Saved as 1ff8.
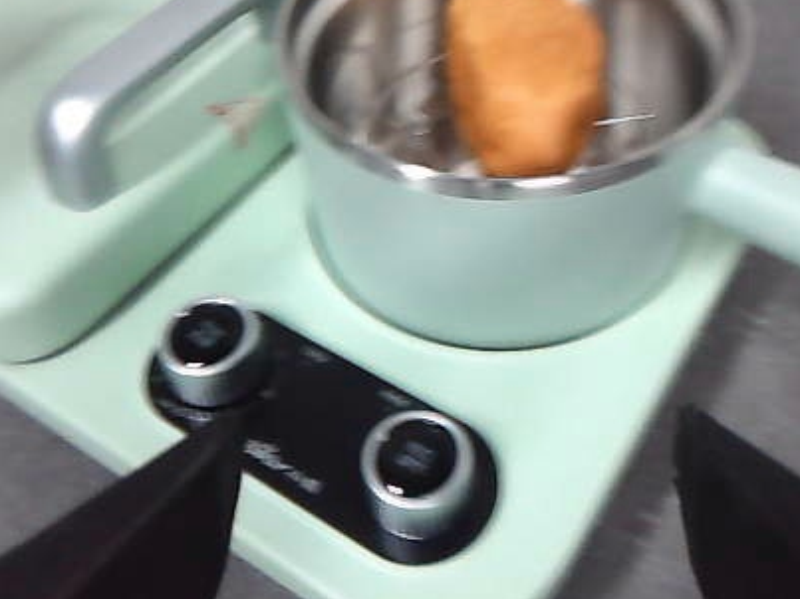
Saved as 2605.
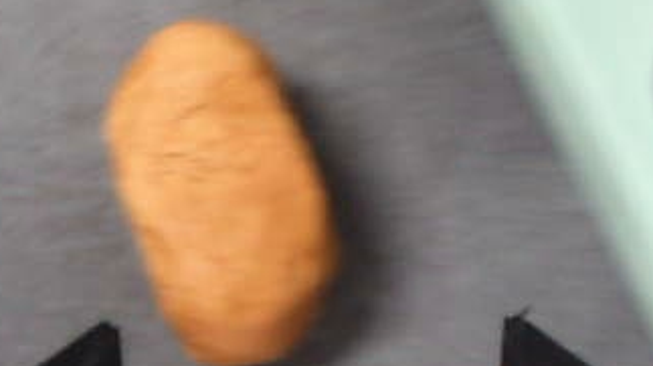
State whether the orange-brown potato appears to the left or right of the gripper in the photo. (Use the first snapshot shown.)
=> Right.
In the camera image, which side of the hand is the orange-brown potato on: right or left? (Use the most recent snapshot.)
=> Left.
